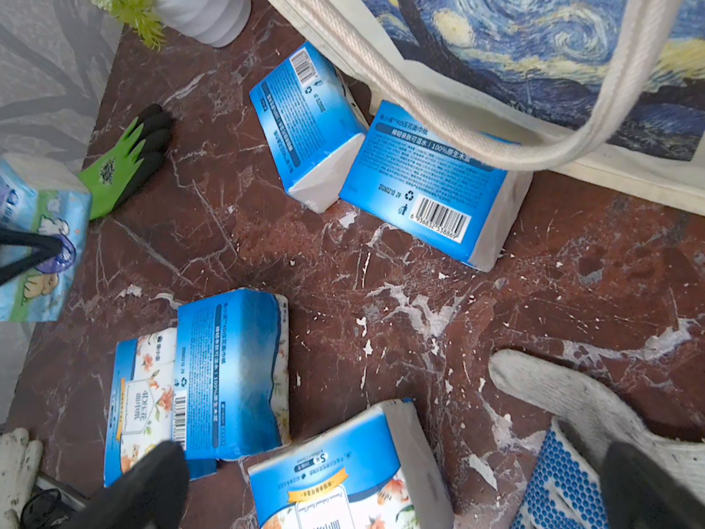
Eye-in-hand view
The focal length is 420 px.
<question>how far left or right do the fingers have to go to be in line with the barcode pack at (199, 386)</question>
<answer>Left by 17.3 cm.</answer>
<question>Along the approach axis only, how far from the fingertips to the barcode pack at (199, 386)?</question>
<answer>Approx. 20.8 cm.</answer>
